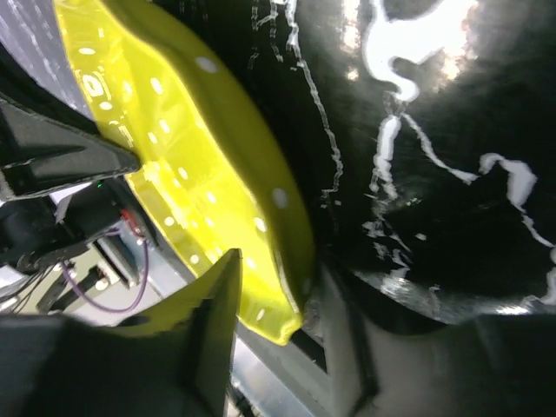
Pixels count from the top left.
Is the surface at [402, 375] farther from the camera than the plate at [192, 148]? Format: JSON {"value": false}
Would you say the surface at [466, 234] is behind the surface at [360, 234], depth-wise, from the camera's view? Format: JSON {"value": false}
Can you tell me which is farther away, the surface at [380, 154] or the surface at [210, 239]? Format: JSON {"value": "surface at [210, 239]"}
